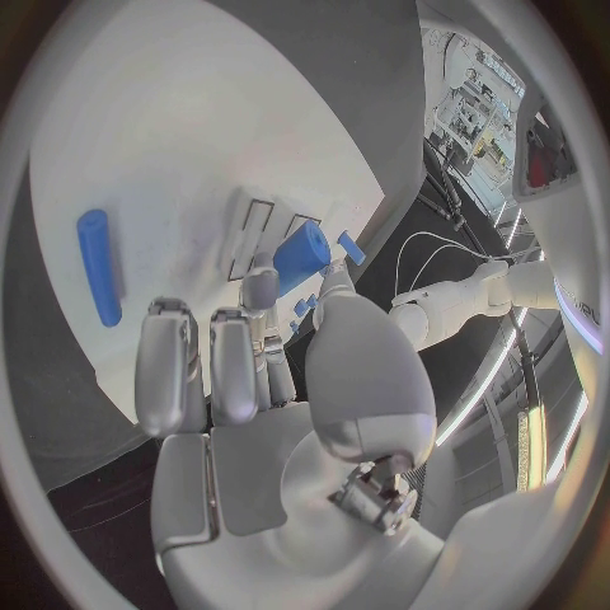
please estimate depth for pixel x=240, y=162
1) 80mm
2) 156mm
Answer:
1) 80mm
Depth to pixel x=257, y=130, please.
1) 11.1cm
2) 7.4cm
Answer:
2) 7.4cm
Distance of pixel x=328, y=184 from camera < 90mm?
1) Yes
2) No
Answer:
2) No
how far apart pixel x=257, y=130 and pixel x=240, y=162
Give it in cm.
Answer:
1.7cm
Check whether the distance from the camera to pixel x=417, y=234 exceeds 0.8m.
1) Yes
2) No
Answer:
2) No
